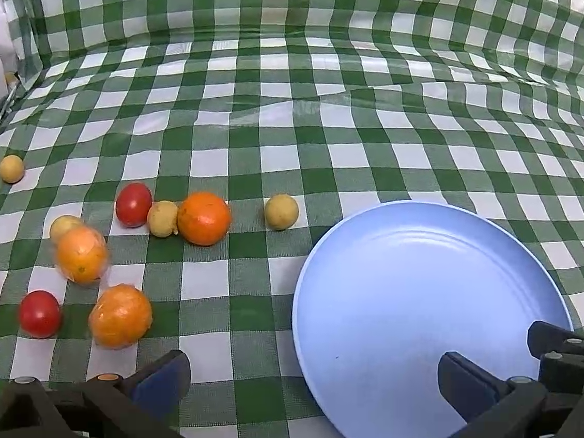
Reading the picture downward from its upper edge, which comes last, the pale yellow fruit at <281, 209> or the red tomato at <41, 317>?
the red tomato

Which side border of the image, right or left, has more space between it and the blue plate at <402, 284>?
left

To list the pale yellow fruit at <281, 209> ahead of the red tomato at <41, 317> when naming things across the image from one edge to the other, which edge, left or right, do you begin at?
right

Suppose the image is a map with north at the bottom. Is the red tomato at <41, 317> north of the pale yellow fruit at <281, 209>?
yes

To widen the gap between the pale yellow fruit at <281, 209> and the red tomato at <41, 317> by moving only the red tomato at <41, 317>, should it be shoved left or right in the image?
left

